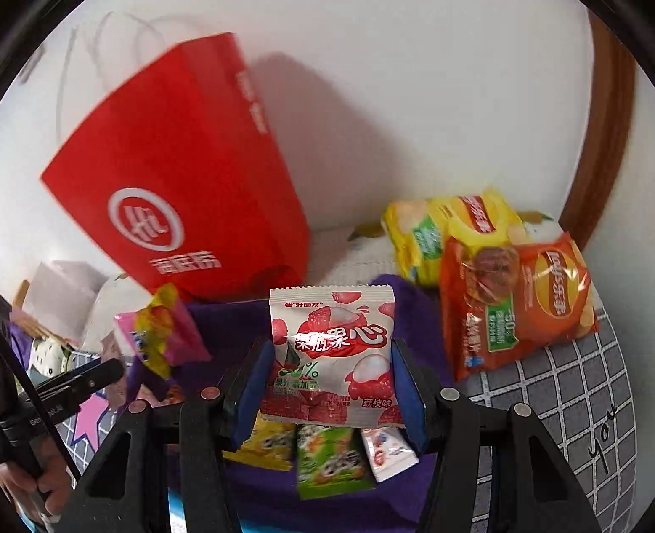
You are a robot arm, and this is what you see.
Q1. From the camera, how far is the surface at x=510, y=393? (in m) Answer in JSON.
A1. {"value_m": 0.171}

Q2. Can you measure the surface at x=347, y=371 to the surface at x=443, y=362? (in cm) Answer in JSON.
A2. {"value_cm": 11.6}

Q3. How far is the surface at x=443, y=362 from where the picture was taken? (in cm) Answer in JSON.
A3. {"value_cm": 17.9}

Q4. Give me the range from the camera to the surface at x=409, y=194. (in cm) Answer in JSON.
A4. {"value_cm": 32.7}

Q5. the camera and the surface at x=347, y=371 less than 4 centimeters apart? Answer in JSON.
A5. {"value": false}

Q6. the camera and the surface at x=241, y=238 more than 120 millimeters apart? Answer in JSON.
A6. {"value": true}

